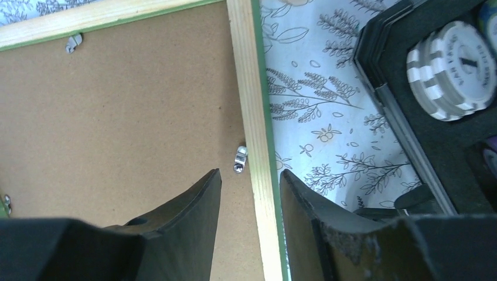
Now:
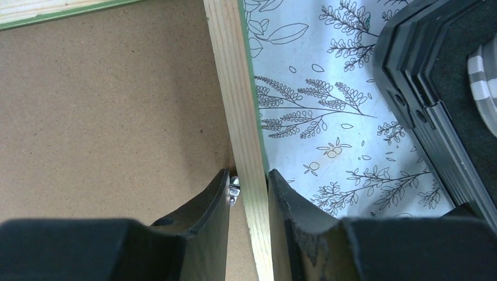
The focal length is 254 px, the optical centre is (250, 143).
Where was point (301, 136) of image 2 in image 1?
[299, 120]
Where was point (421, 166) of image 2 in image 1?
[403, 157]
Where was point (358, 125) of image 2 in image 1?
[348, 115]
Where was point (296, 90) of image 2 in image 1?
[297, 81]
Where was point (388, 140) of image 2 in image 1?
[374, 130]
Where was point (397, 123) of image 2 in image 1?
[381, 115]
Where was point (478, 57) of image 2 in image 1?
[415, 50]
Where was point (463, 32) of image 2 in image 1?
[402, 31]
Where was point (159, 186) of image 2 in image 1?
[183, 151]
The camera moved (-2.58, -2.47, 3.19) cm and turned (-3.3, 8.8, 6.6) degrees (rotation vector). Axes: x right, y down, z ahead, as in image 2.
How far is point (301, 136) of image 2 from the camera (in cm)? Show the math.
Same point in image 1: (299, 120)
Lens distortion: small
With the camera's turn undone = (299, 120) rotated by (3.3, -8.8, -6.6) degrees = (256, 102)
Parallax in x = 256 - 301 = -45 px
Pixels from centre = 256 - 250 = 6 px
Depth = (focal length * move right - pixels from centre * move ahead) / parallax = (254 * (-2.58) - 6 * 3.19) / (-45) = (-655.32 - 19.14) / (-45) = -674.46 / (-45) = 15.0 cm
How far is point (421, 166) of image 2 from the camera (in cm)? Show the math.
Same point in image 1: (403, 157)
Lens distortion: small
With the camera's turn undone = (403, 157) rotated by (3.3, -8.8, -6.6) degrees = (354, 128)
Parallax in x = 354 - 421 = -67 px
Pixels from centre = 354 - 250 = 104 px
Depth = (focal length * move right - pixels from centre * move ahead) / parallax = (254 * (-2.58) - 104 * 3.19) / (-67) = (-655.32 - 331.76) / (-67) = -987.08 / (-67) = 14.7 cm
